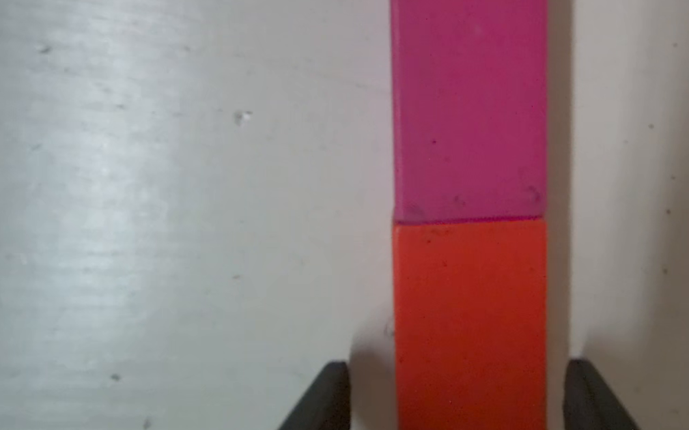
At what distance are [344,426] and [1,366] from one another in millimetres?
69

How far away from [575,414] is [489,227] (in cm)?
3.9

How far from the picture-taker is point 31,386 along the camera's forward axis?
115 mm

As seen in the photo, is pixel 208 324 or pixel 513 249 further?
pixel 208 324

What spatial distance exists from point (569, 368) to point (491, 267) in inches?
1.18

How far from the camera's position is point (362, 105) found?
3.72 inches

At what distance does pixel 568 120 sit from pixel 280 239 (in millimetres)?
66

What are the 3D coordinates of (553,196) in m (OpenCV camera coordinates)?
(0.046, -0.003, 0.096)

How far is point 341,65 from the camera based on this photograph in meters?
0.093

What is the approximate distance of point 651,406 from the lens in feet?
0.352

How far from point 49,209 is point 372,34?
0.071 m

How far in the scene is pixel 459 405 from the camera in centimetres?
9.3

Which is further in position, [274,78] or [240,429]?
[240,429]

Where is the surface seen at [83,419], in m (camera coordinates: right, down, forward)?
(-0.051, 0.037, 0.117)

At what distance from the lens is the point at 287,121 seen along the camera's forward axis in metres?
0.097

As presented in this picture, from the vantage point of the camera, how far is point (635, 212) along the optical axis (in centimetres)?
9.5

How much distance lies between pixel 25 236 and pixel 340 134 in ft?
0.208

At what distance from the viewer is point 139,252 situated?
10.7 centimetres

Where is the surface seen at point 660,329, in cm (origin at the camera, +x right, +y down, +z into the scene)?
(7.5, 2.6, 10.2)

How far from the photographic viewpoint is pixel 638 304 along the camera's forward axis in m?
0.101

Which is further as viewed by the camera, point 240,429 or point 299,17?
point 240,429
